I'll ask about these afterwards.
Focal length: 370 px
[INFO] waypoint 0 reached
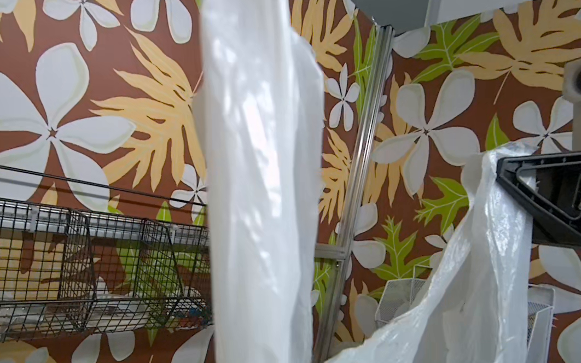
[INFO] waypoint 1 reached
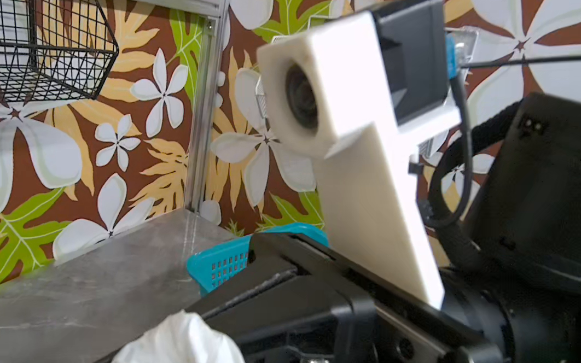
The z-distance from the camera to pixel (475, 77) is 578 mm.
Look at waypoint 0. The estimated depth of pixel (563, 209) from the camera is 286 mm.
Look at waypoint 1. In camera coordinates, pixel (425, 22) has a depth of 104 mm.
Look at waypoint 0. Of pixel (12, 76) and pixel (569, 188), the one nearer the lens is pixel (569, 188).
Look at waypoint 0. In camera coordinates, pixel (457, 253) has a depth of 261 mm.
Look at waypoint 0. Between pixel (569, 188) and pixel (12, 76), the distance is 580 mm.
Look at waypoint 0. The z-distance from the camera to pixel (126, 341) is 577 mm.
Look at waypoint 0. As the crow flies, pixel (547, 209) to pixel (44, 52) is 561 mm.
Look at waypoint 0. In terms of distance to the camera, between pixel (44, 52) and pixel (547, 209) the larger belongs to pixel (44, 52).
